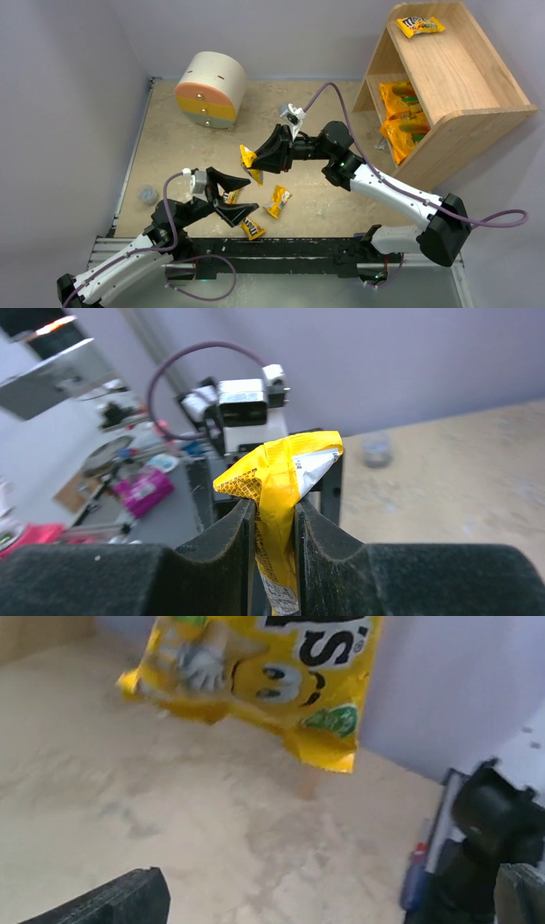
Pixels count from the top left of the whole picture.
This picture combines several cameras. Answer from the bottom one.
more remote of the surface at x=442, y=651 and the surface at x=542, y=817: The surface at x=442, y=651
camera depth of the surface at x=406, y=869: 58 cm
more distant of the surface at x=514, y=842 / the surface at x=523, y=651: The surface at x=523, y=651
camera range to the surface at x=115, y=874: 47 cm
the surface at x=521, y=833 observed depth: 45 cm
est. distance the surface at x=514, y=842 to the surface at x=115, y=874: 33 cm
straight-line distance the surface at x=542, y=817 to the surface at x=442, y=651: 36 cm
